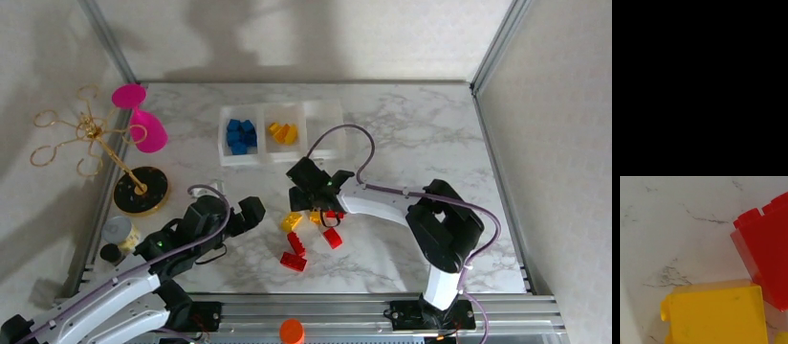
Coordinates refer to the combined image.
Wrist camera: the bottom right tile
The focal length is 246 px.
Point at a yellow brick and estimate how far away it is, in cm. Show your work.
Pixel: (718, 325)
Endpoints: (669, 331), (765, 320)
Size in the image = √((765 − 669)² + (331 − 320)²) = 97 px
Physical size ≈ 3.9 cm
Depth = focal length × physical size ÷ size in the image = 246 × 3.9 ÷ 97 = 9.9 cm
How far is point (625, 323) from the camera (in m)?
0.14
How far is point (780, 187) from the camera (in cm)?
12.9
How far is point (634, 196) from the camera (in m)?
0.14
